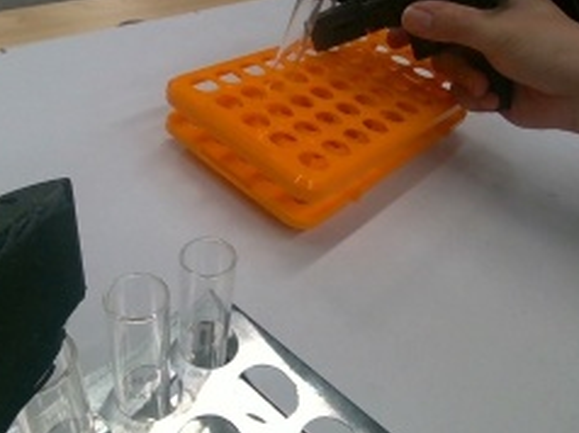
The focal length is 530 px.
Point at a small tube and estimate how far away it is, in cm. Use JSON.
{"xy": [293, 45], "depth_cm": 33.2}
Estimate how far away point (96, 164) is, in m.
0.325
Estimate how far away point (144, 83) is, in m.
0.408
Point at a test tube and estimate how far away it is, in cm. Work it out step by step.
Pixel: (208, 254)
Edge pixels: (184, 302), (233, 303)
Size in the image = √((233 − 184)² + (303 − 302)²) = 49 px
Real size ≈ 1.4 cm
Depth = focal length × real size ÷ size in the image = 530 × 1.4 ÷ 49 = 15.1 cm
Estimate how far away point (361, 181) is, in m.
0.330
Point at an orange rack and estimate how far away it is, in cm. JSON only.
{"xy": [305, 127], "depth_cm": 32.6}
